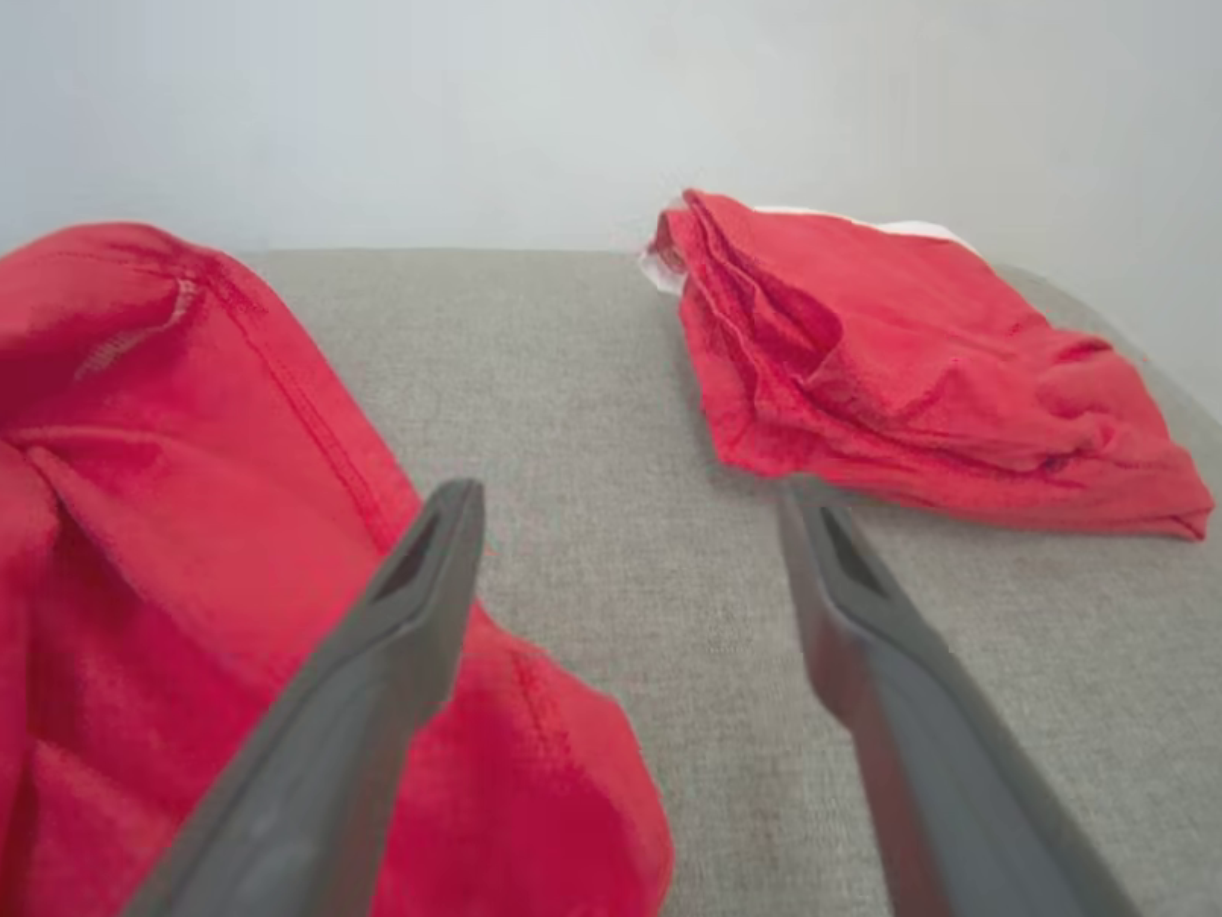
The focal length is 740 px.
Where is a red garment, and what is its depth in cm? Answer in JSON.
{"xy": [890, 378], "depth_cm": 19.7}
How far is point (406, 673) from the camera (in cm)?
8.4
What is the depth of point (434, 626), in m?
0.090
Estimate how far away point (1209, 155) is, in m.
0.534
